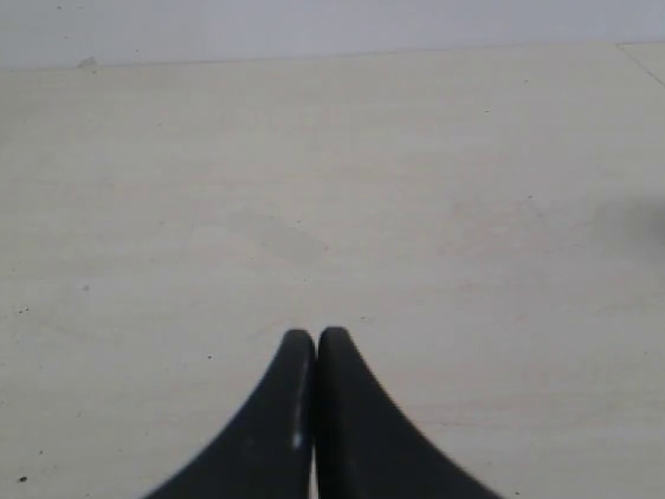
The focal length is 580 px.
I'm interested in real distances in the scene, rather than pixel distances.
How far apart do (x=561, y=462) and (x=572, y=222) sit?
194 millimetres

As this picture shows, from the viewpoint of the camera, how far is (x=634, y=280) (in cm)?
38.0

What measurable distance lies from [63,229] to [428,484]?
0.419m

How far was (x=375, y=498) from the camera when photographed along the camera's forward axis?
0.213 ft

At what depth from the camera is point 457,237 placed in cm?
41.5

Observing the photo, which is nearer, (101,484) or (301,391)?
(301,391)

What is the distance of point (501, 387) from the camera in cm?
32.0

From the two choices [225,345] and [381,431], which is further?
[225,345]

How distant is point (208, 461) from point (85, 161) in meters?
0.484

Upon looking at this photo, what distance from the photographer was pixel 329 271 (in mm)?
390

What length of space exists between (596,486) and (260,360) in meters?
0.177

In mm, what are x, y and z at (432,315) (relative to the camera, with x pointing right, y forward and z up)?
(61, 359, -40)

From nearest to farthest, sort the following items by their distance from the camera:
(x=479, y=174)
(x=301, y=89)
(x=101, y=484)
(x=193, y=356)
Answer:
(x=101, y=484), (x=193, y=356), (x=479, y=174), (x=301, y=89)

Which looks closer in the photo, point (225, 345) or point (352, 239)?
point (225, 345)

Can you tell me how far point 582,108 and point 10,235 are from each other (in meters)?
0.508

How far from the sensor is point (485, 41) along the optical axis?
0.657 m

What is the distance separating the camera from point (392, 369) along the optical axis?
1.080 ft

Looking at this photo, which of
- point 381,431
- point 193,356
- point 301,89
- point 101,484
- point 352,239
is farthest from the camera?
point 301,89

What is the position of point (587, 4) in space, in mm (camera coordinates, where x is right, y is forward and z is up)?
(278, 633, 268)

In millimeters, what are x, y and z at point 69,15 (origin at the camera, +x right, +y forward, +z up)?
(-282, 611, 250)

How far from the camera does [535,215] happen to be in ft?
1.419

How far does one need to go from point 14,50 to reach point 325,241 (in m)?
0.464

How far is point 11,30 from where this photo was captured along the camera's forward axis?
618 millimetres
